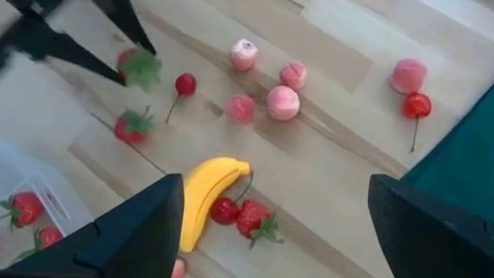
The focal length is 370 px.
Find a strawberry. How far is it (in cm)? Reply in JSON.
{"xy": [257, 225], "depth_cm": 32.1}
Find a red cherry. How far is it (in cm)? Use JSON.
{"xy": [224, 209], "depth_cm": 33.3}
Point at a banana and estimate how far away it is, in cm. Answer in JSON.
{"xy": [219, 171], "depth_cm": 33.6}
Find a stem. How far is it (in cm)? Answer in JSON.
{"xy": [251, 171], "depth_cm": 36.1}
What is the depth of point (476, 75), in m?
0.36
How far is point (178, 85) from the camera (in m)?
0.37
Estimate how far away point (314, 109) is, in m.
0.37
